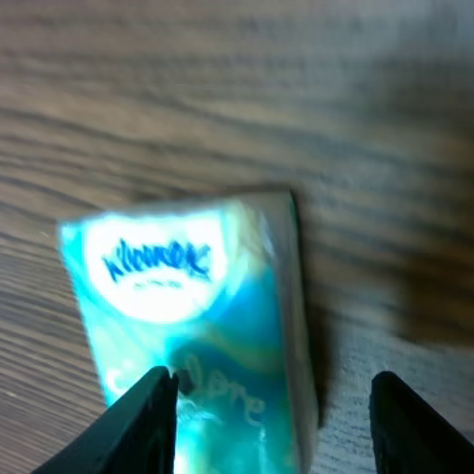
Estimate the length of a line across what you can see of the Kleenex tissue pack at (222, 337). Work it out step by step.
Actual size ≈ 5.4 cm
Opposite edges: (92, 352), (306, 329)
Size in the image = √((306 − 92)² + (352 − 329)²) = 215 px
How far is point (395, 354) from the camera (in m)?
0.11
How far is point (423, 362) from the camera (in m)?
0.11
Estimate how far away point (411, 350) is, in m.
0.11
